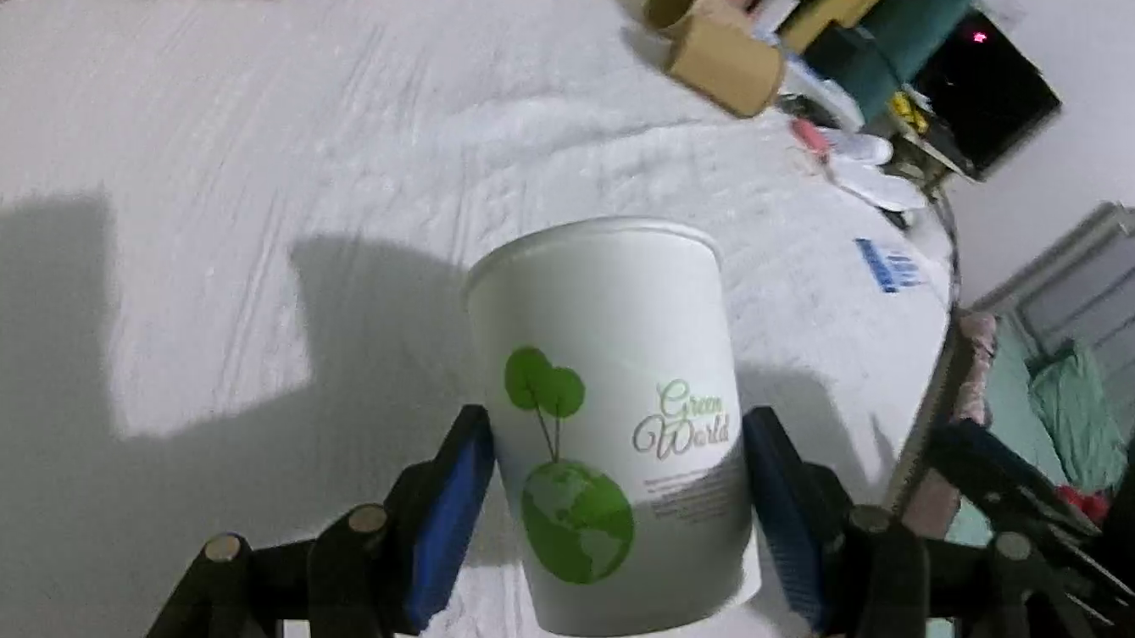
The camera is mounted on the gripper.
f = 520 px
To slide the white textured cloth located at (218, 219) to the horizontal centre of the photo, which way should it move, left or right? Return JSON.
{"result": "right"}
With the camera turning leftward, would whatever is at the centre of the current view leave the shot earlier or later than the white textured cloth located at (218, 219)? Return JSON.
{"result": "earlier"}
